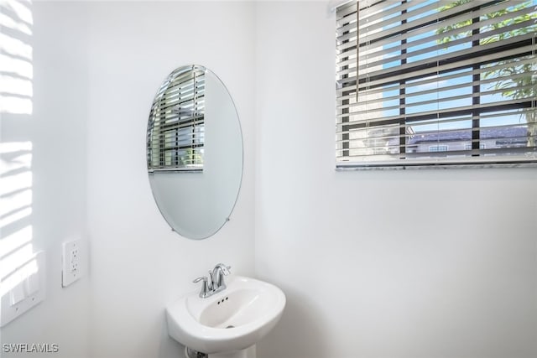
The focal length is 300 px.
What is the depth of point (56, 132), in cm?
81.6
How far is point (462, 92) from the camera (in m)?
0.99
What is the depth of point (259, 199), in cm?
146.7
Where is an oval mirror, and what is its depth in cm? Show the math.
Location: (194, 152)
Opposite edges: (190, 66), (197, 237)
Apparent size = √((197 − 190)² + (237 − 66)²) = 171 px
True size ≈ 70.3 cm
Depth = focal length × true size ÷ apparent size = 300 × 70.3 ÷ 171 = 123.3 cm
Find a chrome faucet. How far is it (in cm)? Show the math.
Location: (213, 281)
Opposite edges: (200, 297), (227, 266)
Apparent size = √((227 − 200)² + (297 − 266)²) = 41 px
True size ≈ 17.2 cm
Depth = focal length × true size ÷ apparent size = 300 × 17.2 ÷ 41 = 125.9 cm
